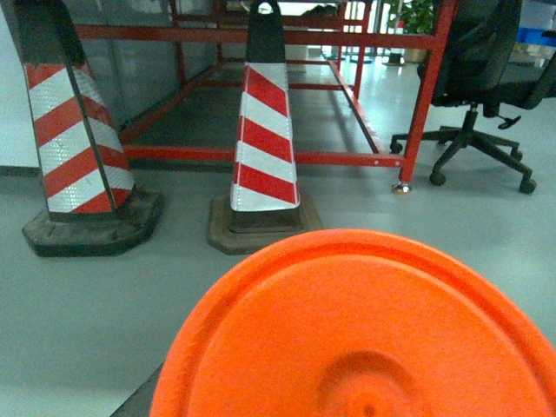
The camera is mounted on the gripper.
Question: If you stretched a string from point x=317, y=220 straight to point x=223, y=199, how long would it be?
Answer: Around 35 cm.

Question: Along the viewing direction, how far away is point x=80, y=250?
Answer: Depth: 100 cm.

Question: How far away does point x=122, y=202 sit from the point where this was shot?
Answer: 109 cm or so.

Question: How far is point x=288, y=179 to point x=122, y=202?
Answer: My estimate is 52 cm.

Question: What depth does the camera see point x=317, y=220 at?
Answer: Roughly 118 cm from the viewpoint.

Question: which one closer to camera, point x=276, y=333 or point x=223, y=199?
Answer: point x=276, y=333

